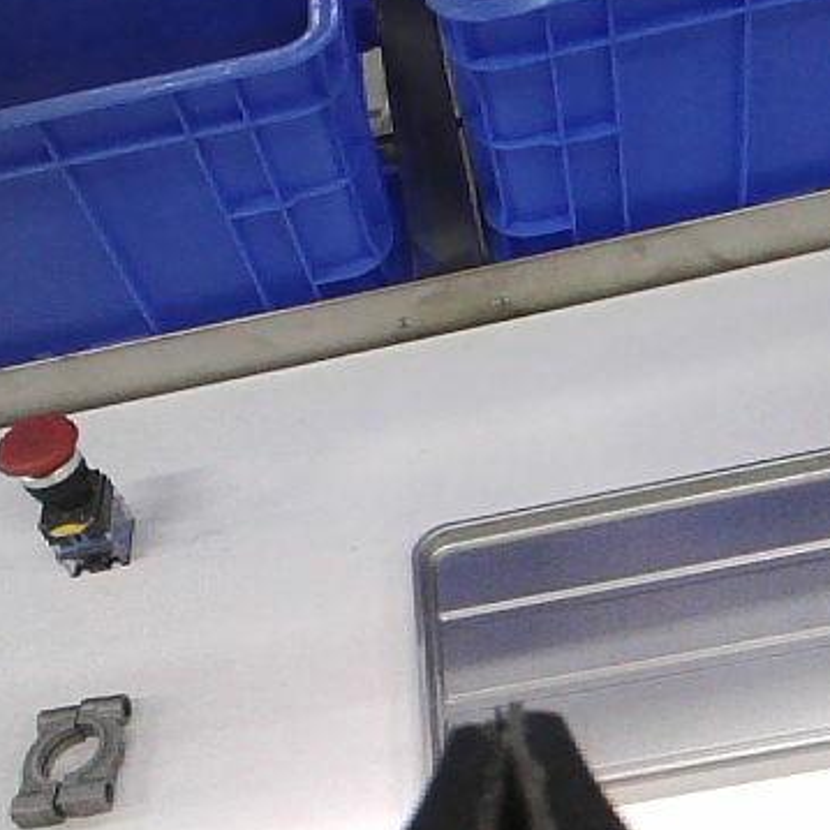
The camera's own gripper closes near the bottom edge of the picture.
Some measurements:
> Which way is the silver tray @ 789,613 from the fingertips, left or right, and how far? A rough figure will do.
right 12 centimetres
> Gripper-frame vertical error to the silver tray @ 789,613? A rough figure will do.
down 14 centimetres
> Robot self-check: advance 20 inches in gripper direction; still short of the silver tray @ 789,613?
nope
